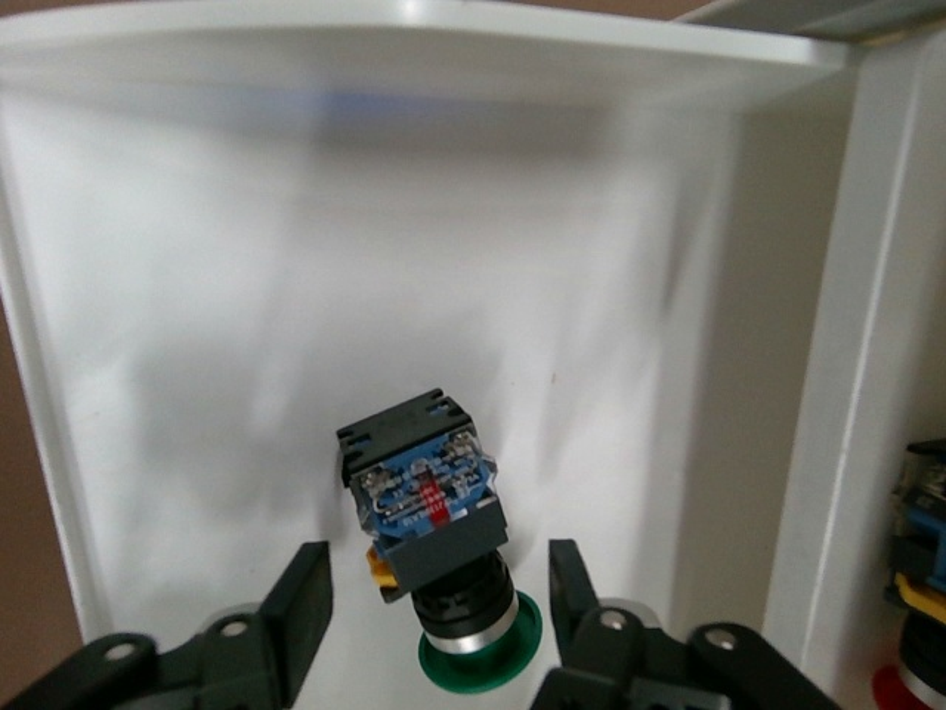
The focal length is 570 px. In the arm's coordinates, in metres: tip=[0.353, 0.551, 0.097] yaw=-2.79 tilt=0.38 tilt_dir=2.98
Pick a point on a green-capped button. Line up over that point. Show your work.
Green-capped button: pixel (439, 549)
Spot straight below the gripper: (439, 565)
Offset right in the picture ≈ -0.002 m
Offset up in the picture ≈ 0.014 m
Picture right, in the arm's axes = (cos(yaw), sin(yaw)) = (cos(-2.79), sin(-2.79)) = (-0.939, -0.344)
Picture up, in the arm's axes = (-sin(yaw), cos(yaw)) = (0.344, -0.939)
Move = offset right × picture right + offset up × picture up = -0.002 × (-0.939, -0.344) + 0.014 × (0.344, -0.939) = (0.007, -0.012) m
Goal = tip + move = (0.353, 0.551) + (0.007, -0.012) = (0.360, 0.539) m
Distance to move = √(0.007² + (-0.012)²) = 0.014 m
Lined up before moving (within 0.02 m)? 0.014 < 0.02, so yes
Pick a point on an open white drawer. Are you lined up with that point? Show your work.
Open white drawer: pixel (192, 296)
Spot straight below the gripper: (439, 565)
Offset right in the picture ≈ -0.055 m
Offset up in the picture ≈ 0.079 m
Picture right, in the arm's axes = (cos(yaw), sin(yaw)) = (cos(-2.79), sin(-2.79)) = (-0.939, -0.344)
Picture up, in the arm's axes = (-sin(yaw), cos(yaw)) = (0.344, -0.939)
Move = offset right × picture right + offset up × picture up = -0.055 × (-0.939, -0.344) + 0.079 × (0.344, -0.939) = (0.079, -0.055) m
Goal = tip + move = (0.353, 0.551) + (0.079, -0.055) = (0.432, 0.496) m
Distance to move = √(0.079² + (-0.055)²) = 0.096 m
Lined up (within 0.02 m)? 0.096 ≥ 0.02, so no
